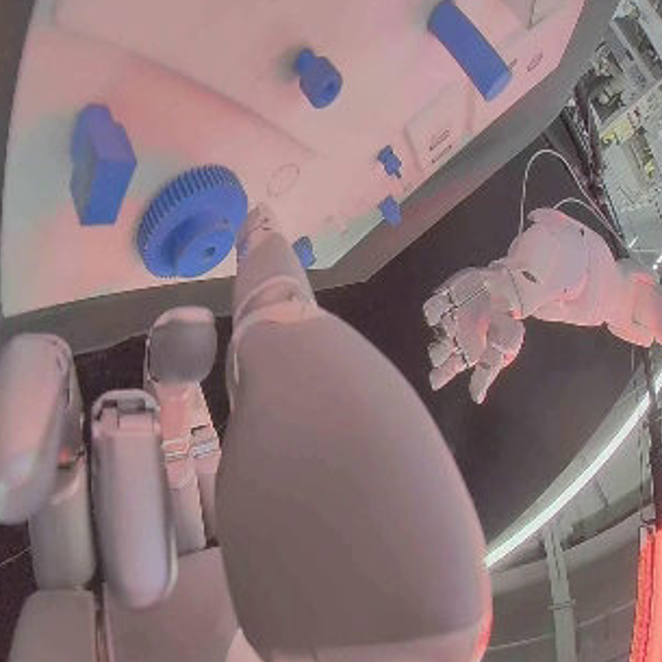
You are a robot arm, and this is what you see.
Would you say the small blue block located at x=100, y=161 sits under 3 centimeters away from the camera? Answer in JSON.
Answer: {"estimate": false}
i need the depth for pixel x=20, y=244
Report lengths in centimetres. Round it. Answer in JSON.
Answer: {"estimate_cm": 7}
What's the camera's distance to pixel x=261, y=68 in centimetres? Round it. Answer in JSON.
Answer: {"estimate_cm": 9}
